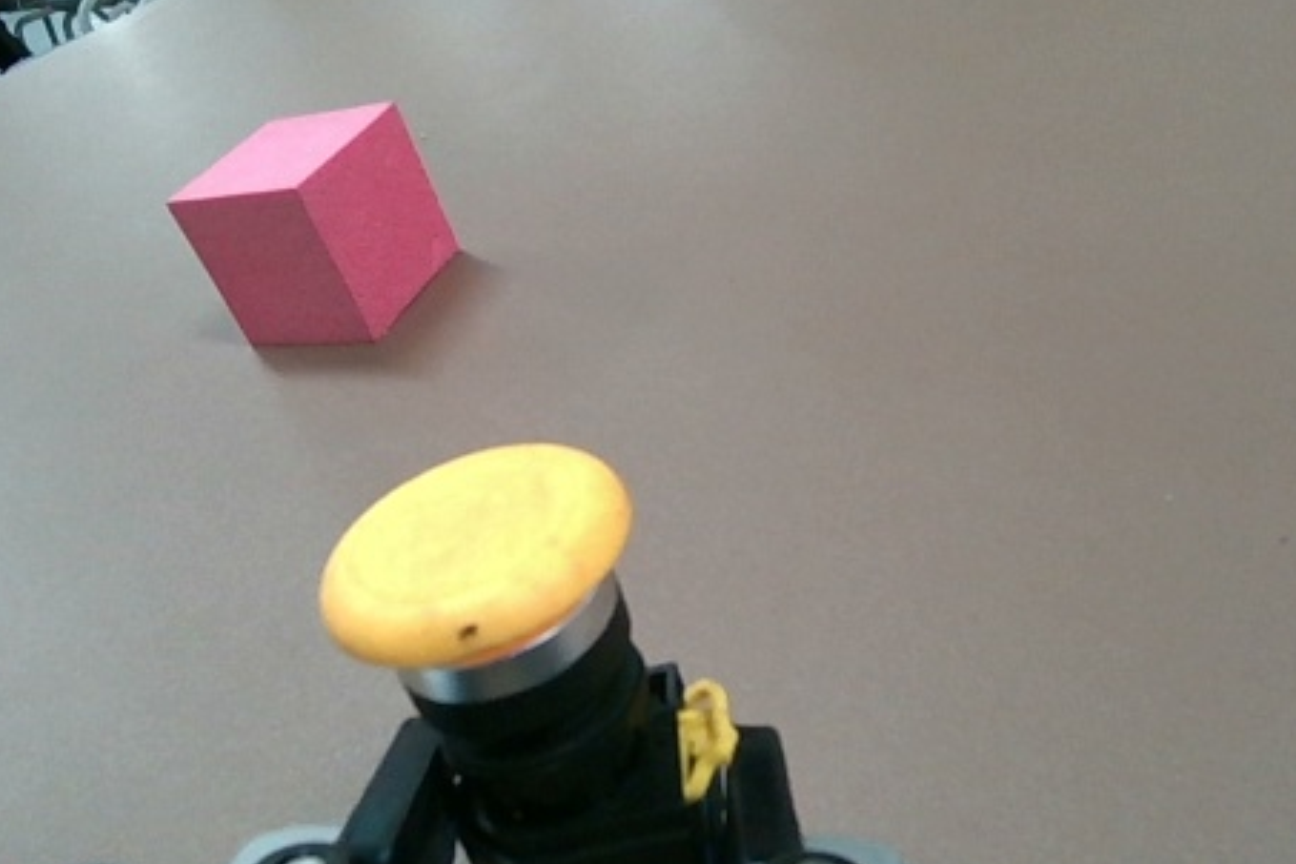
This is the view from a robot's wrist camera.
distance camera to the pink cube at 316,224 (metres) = 0.34
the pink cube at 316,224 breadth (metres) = 0.08
